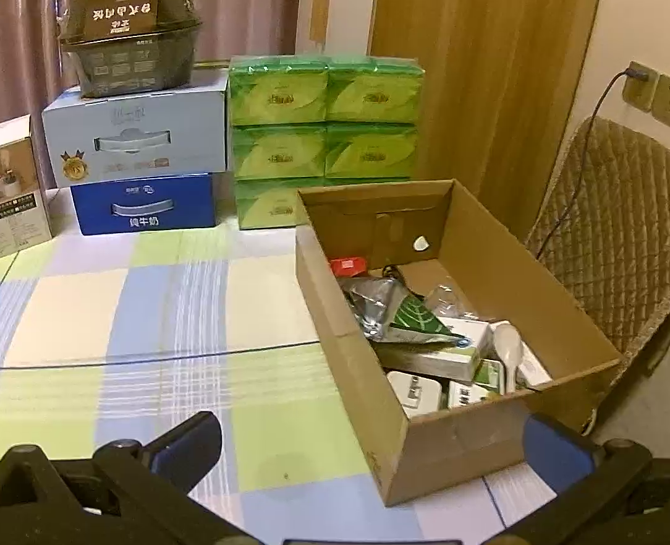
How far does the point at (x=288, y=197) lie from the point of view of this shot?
68.0 centimetres.
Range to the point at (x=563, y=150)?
99.0 centimetres.
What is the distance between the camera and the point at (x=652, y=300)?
68.0 centimetres.
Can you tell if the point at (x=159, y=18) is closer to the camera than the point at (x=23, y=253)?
Yes.
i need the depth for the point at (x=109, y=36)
49.7 centimetres.
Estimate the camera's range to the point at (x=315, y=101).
60.1 centimetres.
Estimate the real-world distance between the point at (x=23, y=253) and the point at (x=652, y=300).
107.4 centimetres.
